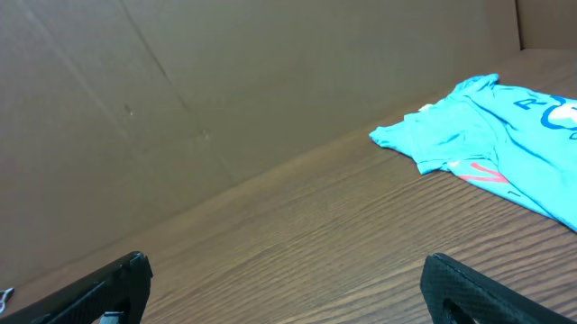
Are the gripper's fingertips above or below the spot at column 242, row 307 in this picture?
Above.
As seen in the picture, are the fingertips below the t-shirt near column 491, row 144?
Yes.
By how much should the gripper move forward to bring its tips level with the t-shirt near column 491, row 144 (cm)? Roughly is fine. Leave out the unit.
29
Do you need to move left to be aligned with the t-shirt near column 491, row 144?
No.
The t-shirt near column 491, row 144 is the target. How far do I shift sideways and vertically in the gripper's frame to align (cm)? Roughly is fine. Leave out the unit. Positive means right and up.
(27, -7)
